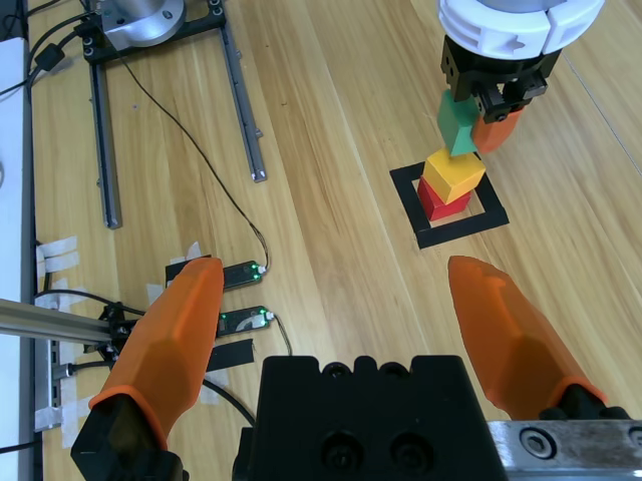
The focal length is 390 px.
The distance from the camera to the tape rectangle at [413, 204] is 44.6 centimeters.
Out of the surface at [400, 343] and the surface at [211, 102], closest to the camera is the surface at [400, 343].
The distance from the surface at [94, 131] to the tape rectangle at [413, 204] is 42.5 centimeters.
Seen from the camera, the surface at [504, 132] lies at a depth of 30.4 centimeters.
The camera is separated from the surface at [338, 59] by 52.3 centimeters.
Of the surface at [487, 239] and the surface at [385, 427], the camera is closer to the surface at [385, 427].
